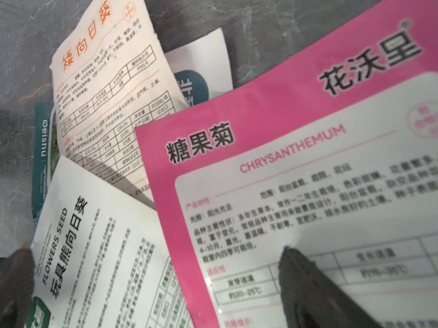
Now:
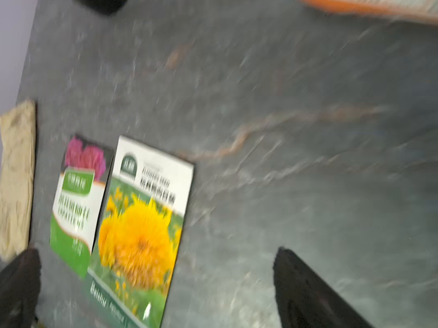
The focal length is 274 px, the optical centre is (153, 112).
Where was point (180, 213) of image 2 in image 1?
out of view
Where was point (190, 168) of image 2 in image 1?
out of view
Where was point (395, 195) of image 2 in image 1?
out of view
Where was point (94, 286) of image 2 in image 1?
out of view
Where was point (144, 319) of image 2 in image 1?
out of view
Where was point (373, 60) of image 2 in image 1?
out of view
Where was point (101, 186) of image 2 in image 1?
out of view
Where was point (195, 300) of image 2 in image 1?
out of view
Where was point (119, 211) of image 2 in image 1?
out of view
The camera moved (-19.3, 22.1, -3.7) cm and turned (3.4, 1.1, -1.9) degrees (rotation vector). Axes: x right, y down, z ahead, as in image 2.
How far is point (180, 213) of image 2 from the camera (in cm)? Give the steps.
Match in image 1: out of view, so can't triangulate
Estimated depth ≈ 25.2 cm
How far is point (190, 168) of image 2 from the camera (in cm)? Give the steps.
Match in image 1: out of view, so can't triangulate
Estimated depth ≈ 25.5 cm
